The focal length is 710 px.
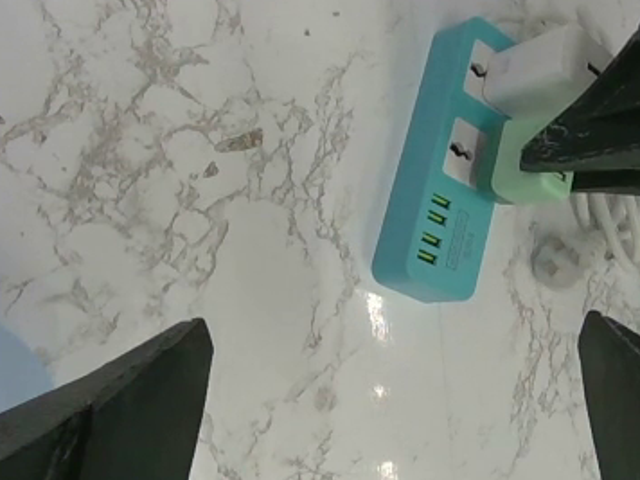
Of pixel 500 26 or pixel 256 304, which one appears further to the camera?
pixel 500 26

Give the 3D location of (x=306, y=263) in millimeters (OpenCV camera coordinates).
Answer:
(-6, 12, 359)

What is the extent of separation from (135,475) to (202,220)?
0.230 metres

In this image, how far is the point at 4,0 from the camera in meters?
0.300

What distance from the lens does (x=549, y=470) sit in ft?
1.423

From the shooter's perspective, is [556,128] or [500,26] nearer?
[556,128]

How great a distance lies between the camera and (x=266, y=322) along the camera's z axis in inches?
13.62

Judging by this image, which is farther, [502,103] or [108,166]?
[502,103]

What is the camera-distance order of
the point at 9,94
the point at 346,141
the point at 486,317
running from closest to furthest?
the point at 9,94
the point at 346,141
the point at 486,317

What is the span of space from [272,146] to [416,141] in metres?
0.084

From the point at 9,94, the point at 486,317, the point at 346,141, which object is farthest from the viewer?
the point at 486,317

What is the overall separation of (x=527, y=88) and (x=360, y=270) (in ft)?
0.426

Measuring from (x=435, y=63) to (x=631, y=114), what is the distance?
0.130 meters

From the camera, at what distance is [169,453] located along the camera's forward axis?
0.126m

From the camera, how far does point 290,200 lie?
35.7 centimetres

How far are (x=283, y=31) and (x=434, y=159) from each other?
0.101m

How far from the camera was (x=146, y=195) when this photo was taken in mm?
323

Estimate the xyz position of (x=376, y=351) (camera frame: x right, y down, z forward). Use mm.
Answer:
(31, 60, 376)

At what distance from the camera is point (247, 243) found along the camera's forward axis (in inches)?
13.56

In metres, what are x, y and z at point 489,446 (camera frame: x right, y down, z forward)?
(0.101, 0.124, 0.411)

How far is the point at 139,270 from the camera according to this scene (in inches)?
12.54

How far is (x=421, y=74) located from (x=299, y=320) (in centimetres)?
16.1

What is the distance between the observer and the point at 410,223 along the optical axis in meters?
0.362
